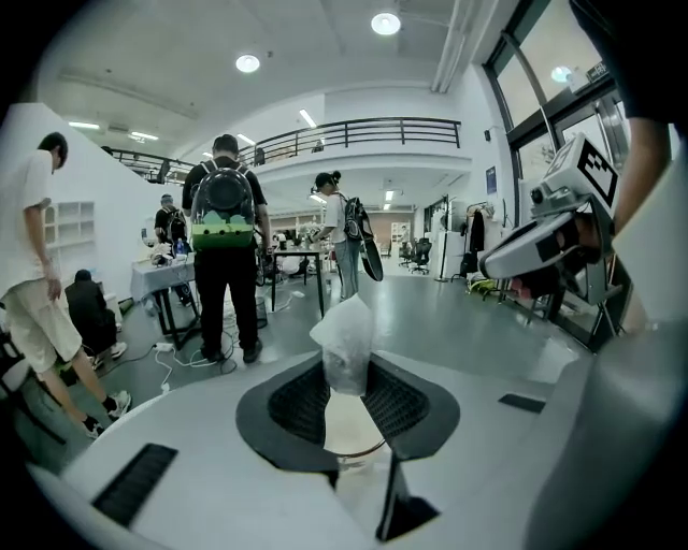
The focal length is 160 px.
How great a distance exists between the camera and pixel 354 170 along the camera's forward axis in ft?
12.09

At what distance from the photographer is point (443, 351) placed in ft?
4.26

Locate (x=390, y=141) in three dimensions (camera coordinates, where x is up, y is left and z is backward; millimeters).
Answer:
(3346, -1169, -3413)

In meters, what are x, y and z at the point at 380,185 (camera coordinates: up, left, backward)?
(2.934, -1.183, -5.051)

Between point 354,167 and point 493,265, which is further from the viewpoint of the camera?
point 354,167

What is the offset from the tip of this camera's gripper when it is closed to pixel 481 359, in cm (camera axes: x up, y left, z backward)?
(-73.8, -121.7, -99.4)

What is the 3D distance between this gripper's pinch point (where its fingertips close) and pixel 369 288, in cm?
314.3

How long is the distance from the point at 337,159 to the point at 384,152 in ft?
3.75

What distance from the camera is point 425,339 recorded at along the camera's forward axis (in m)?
1.51

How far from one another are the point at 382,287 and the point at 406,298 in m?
0.69

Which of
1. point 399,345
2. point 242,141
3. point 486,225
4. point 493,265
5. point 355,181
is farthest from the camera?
point 242,141

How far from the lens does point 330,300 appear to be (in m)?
2.55

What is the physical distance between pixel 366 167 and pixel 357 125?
1.38 metres

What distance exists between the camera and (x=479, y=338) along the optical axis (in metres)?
1.40

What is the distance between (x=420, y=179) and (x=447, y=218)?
1948 mm

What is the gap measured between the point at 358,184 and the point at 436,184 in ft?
8.87

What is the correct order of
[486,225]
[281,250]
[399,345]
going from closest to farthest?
[399,345] < [281,250] < [486,225]

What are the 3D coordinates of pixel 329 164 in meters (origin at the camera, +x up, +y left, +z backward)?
(2.647, 0.382, -3.579)

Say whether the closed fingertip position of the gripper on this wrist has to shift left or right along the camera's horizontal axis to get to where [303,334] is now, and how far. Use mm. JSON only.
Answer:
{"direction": "left", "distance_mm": 441}

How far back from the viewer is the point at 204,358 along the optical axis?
42.18 inches

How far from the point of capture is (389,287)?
3.27m

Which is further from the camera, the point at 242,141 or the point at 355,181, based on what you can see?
the point at 242,141

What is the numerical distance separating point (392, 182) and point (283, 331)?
17.844 feet

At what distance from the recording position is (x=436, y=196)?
5450 mm

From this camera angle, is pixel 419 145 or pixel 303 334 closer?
pixel 303 334

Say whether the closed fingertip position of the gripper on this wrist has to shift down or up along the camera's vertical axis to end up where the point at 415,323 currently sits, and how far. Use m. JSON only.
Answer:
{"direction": "down", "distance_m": 0.582}

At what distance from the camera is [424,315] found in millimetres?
2043
